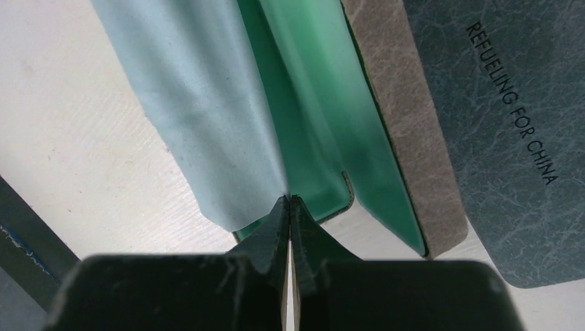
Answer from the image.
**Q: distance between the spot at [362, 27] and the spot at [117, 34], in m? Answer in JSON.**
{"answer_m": 0.119}

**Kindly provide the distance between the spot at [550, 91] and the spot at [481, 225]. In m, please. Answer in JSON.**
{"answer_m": 0.057}

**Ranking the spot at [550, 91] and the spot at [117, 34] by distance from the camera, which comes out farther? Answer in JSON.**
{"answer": "spot at [117, 34]"}

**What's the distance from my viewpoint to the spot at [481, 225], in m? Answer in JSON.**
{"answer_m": 0.125}

